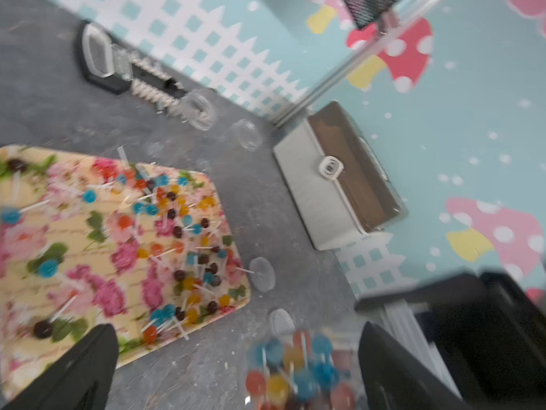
**Question:** Is the floral tray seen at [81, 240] inside 50 cm of the manipulator's finger tips?
**Answer:** yep

